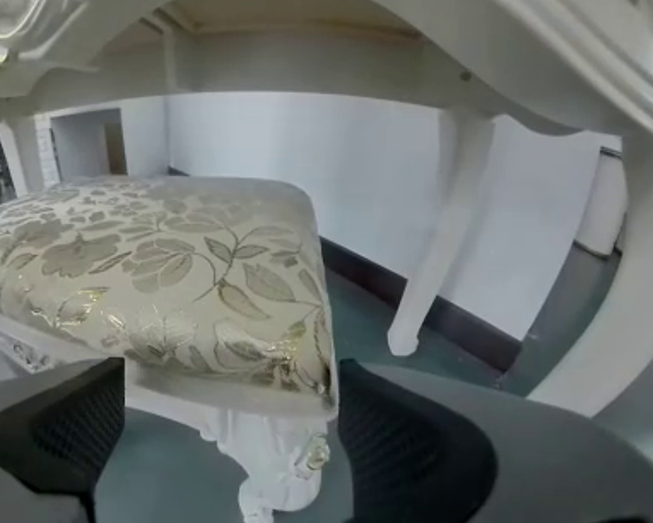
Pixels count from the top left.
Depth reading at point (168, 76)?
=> ~0.25m
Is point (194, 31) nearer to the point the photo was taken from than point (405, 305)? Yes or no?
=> yes
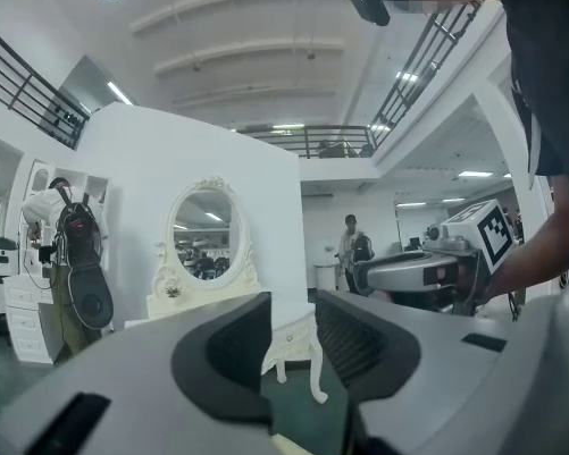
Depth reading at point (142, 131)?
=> ~1.64m
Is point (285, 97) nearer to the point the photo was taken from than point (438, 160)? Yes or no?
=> no
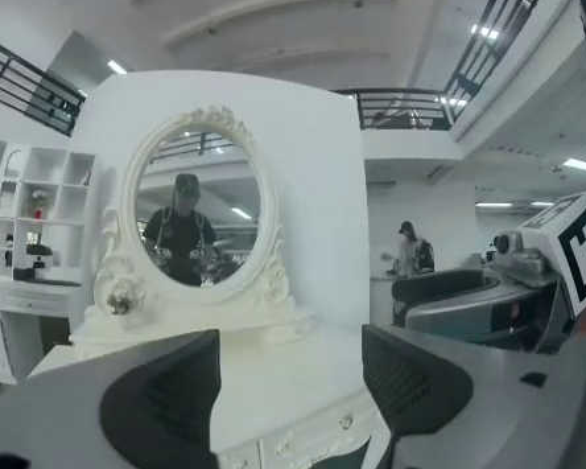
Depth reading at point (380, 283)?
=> ~2.87m
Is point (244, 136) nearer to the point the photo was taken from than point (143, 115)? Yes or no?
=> yes
